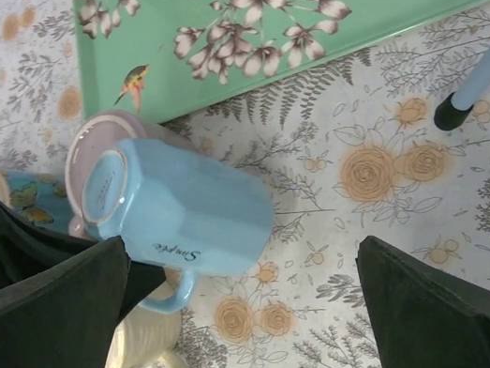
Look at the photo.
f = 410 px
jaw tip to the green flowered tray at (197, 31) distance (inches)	12.1
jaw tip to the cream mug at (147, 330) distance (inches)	9.0
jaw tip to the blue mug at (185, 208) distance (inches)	3.6
